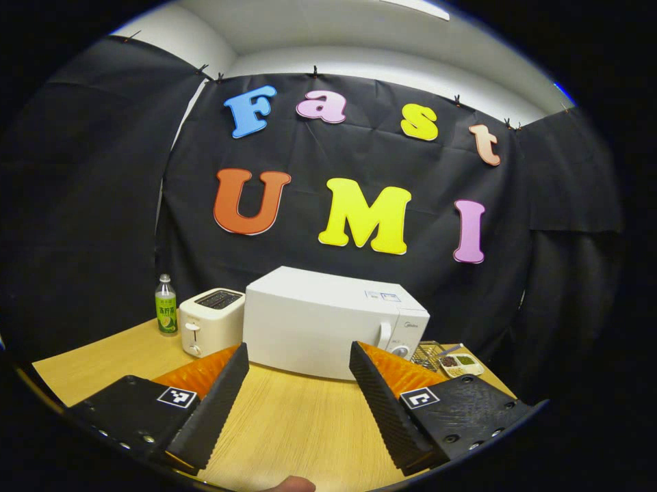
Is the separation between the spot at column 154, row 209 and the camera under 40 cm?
no

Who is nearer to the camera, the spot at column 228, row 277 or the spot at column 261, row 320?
the spot at column 261, row 320

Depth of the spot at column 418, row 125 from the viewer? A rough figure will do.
81 cm

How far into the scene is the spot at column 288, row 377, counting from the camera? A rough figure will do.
44 cm

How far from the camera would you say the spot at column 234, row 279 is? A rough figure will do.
81 cm

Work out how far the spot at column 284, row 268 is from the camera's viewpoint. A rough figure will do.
73 cm

